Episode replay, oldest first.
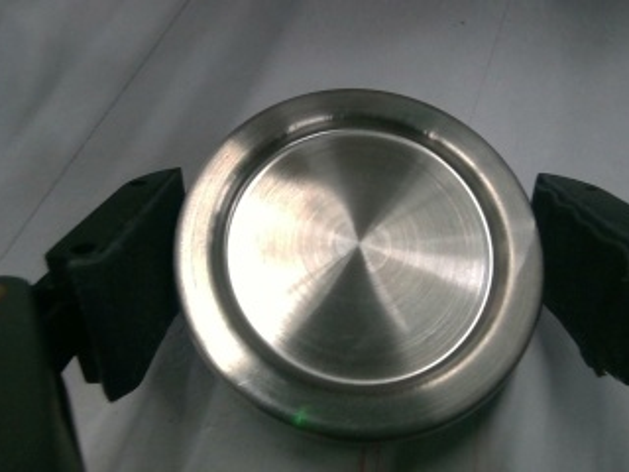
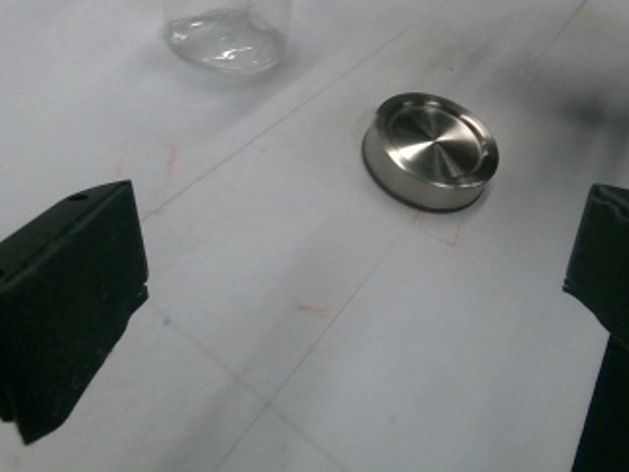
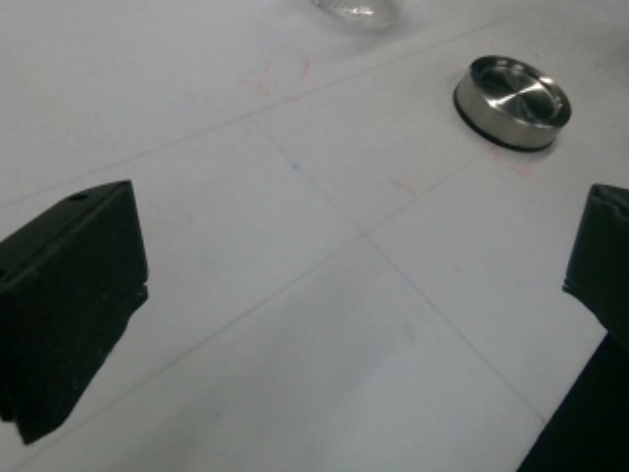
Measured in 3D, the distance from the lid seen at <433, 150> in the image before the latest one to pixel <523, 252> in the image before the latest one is 7 cm.
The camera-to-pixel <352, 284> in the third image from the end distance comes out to 8 cm.
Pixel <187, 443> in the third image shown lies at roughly 14 cm from the camera.
